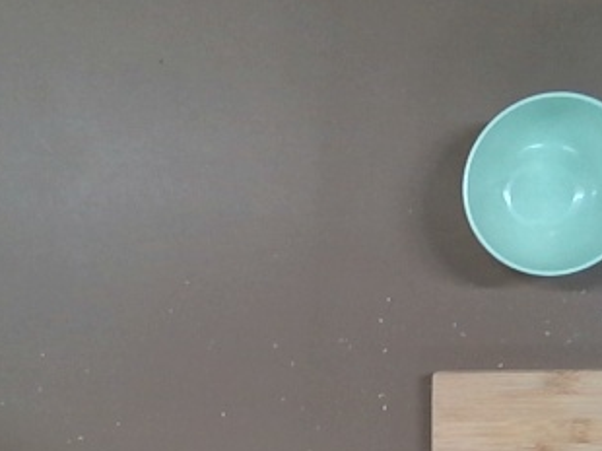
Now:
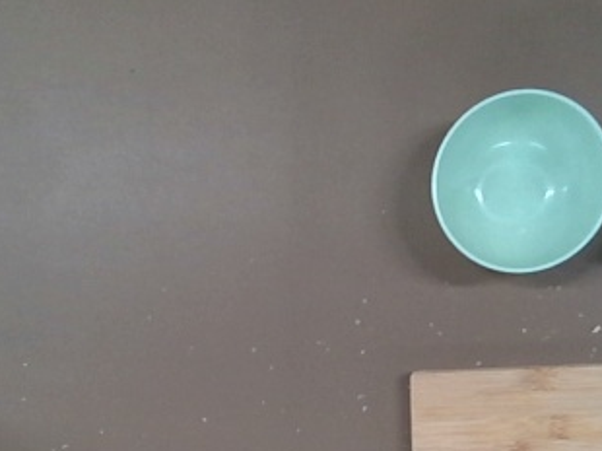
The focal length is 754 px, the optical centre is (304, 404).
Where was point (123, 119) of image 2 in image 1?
[150, 110]
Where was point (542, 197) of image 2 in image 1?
[571, 200]
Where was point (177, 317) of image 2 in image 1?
[199, 311]
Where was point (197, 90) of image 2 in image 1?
[226, 83]
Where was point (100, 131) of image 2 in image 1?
[126, 121]
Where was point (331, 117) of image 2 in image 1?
[360, 114]
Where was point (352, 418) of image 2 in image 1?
[372, 417]
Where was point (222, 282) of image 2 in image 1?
[245, 277]
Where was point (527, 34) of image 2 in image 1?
[559, 37]
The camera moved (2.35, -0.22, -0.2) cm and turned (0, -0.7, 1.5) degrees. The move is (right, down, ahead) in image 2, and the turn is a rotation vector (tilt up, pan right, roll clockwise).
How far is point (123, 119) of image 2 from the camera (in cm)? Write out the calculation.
Match in image 1: (150, 110)
Lens distortion: small
Without the rotation = (150, 110) rotated by (0, 0.7, -1.5) degrees = (152, 115)
Parallax in x = 152 - 123 = 29 px
Pixels from centre = 152 - 304 = -152 px
Depth = (focal length * move right - pixels from centre * move ahead) / parallax = (754 * 2.35 - (-152) * (-0.2)) / 29 = (1771.9 - 30.4) / 29 = 1741.5 / 29 = 60.1 cm
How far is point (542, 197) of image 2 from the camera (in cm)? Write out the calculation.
Match in image 1: (571, 200)
Lens distortion: small
Without the rotation = (571, 200) rotated by (0, 0.7, -1.5) degrees = (576, 192)
Parallax in x = 576 - 542 = 34 px
Pixels from centre = 576 - 304 = 272 px
Depth = (focal length * move right - pixels from centre * move ahead) / parallax = (754 * 2.35 - 272 * (-0.2)) / 34 = (1771.9 - (-54.4)) / 34 = 1826.3 / 34 = 53.7 cm
